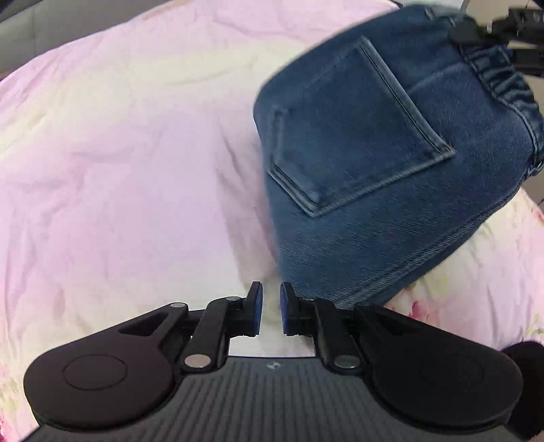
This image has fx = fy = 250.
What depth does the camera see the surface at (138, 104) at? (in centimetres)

About 36.5 centimetres.

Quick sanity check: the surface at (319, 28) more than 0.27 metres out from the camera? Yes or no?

Yes.

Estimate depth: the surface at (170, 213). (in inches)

About 10.7 inches.

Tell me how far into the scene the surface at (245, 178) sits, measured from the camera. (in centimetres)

About 31.2 centimetres.

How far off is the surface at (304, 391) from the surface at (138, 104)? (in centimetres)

About 48.2 centimetres.

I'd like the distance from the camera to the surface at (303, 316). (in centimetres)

About 9.9 centimetres.

